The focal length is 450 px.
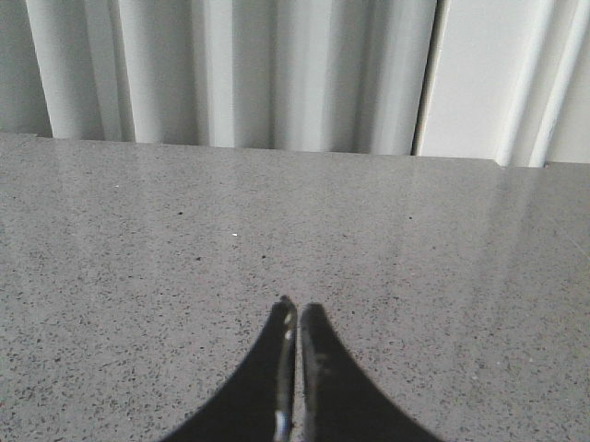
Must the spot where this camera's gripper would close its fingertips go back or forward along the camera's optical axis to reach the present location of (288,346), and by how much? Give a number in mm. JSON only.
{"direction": "back", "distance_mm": 27}

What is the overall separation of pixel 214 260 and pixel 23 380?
0.171 meters

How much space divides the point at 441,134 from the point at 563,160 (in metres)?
0.188

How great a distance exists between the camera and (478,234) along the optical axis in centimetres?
48.0

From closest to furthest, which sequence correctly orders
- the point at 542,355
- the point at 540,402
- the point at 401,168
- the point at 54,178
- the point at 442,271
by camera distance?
the point at 540,402 < the point at 542,355 < the point at 442,271 < the point at 54,178 < the point at 401,168

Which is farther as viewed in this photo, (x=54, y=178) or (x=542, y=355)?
(x=54, y=178)

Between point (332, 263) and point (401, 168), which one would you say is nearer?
point (332, 263)

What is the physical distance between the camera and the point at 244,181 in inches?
22.40

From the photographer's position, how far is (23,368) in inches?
11.63

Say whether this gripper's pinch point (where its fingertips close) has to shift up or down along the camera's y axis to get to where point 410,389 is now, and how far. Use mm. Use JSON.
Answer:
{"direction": "down", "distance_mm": 84}

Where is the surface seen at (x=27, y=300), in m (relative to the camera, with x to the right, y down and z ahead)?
(-0.210, 0.069, 0.353)

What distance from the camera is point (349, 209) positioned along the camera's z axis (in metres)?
0.516

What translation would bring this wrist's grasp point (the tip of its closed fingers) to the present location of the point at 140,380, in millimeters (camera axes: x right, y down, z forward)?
(-102, 77, 174)

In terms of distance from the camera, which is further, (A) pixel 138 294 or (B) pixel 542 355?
(A) pixel 138 294

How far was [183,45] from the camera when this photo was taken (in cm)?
62.9

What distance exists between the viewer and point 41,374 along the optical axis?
0.292 m

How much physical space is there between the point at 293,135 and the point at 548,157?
0.378m

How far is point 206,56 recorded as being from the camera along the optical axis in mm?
627

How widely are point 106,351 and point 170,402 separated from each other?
6.7cm

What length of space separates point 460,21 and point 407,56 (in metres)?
0.076

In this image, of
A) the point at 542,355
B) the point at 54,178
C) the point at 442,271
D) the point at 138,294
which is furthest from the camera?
the point at 54,178

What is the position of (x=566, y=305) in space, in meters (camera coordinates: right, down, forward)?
(0.223, 0.078, 0.380)

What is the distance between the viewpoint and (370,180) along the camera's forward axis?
23.37 inches

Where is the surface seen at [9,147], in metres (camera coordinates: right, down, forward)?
(-0.400, -0.088, 0.631)

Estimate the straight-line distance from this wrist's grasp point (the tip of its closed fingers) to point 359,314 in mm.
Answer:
250

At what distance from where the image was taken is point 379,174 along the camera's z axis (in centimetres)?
61.1

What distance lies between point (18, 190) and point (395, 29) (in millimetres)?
504
